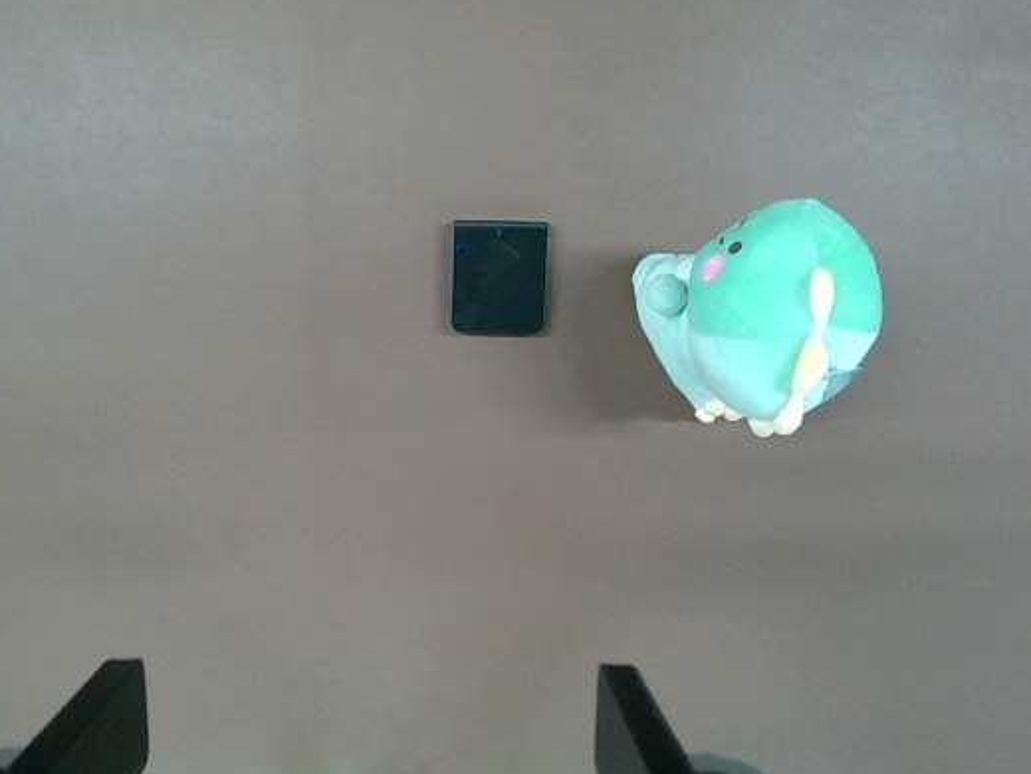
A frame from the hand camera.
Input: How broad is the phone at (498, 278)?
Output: Around 2.9 in, I'd say.
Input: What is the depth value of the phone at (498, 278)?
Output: Looks like 23.2 in.
